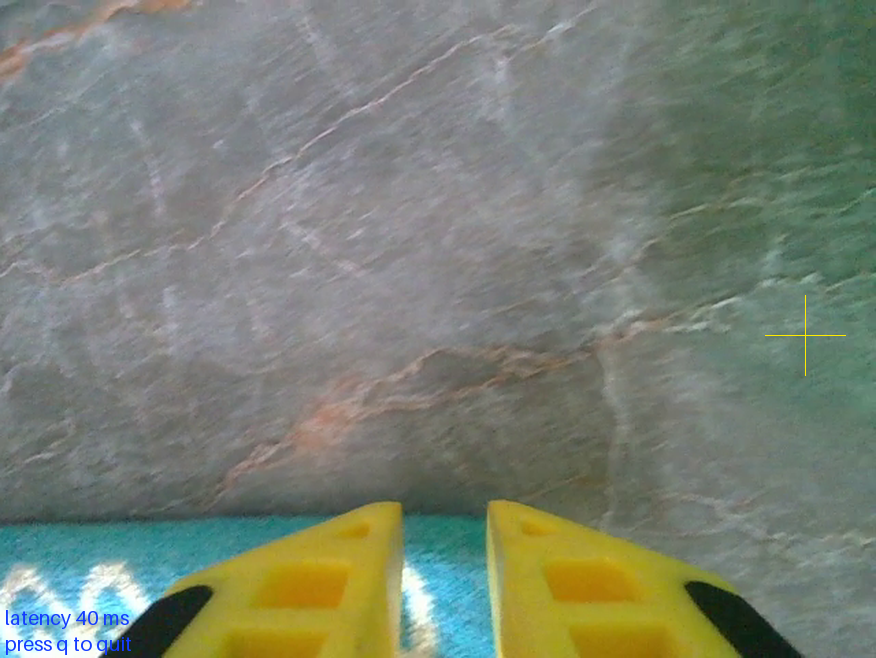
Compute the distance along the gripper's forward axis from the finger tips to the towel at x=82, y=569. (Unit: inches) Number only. 0.6
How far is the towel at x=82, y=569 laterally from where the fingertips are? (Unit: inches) left: 3.2
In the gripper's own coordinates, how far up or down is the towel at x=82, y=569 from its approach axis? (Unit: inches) down: 1.2
